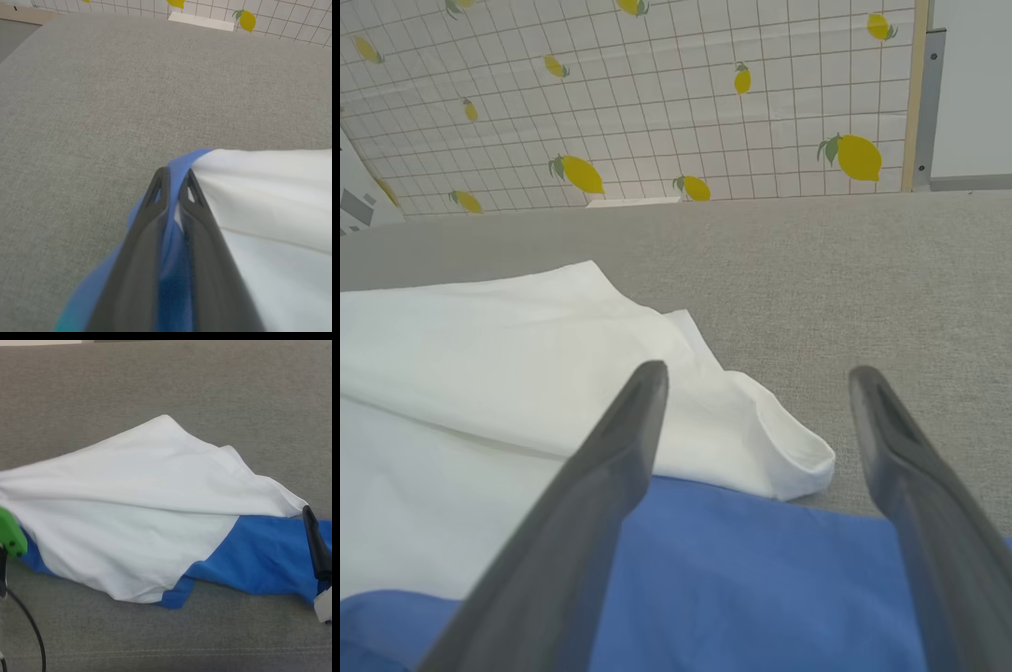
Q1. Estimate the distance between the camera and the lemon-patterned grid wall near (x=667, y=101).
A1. About 34.5 inches.

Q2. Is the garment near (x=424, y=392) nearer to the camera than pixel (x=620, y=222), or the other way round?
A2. The garment near (x=424, y=392).

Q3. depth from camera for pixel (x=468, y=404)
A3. About 10.2 inches.

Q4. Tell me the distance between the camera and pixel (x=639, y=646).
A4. About 7.0 inches.

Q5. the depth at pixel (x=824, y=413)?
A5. About 8.9 inches.

